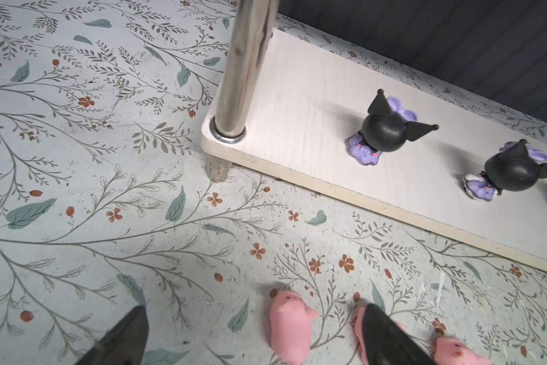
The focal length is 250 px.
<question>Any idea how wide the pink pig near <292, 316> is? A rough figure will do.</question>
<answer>Approx. 3 centimetres</answer>
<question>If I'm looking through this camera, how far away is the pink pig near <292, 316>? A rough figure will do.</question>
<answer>Approx. 18 centimetres</answer>
